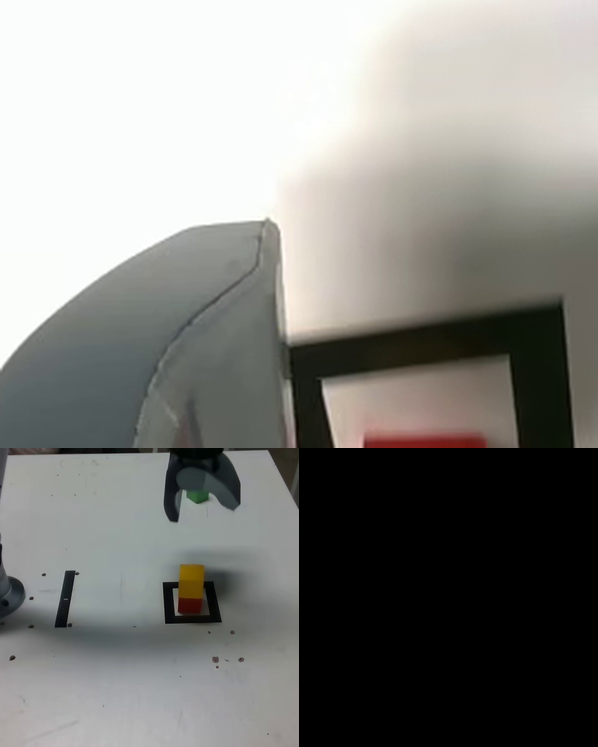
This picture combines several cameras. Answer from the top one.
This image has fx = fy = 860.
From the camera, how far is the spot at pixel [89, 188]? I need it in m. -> 0.266
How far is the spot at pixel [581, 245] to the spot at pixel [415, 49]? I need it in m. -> 0.078
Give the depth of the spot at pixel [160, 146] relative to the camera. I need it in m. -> 0.260
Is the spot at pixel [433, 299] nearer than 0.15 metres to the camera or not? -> No.
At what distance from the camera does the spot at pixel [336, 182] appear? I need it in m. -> 0.260
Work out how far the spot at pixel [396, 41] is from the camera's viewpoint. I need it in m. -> 0.245
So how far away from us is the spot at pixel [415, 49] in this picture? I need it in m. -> 0.246
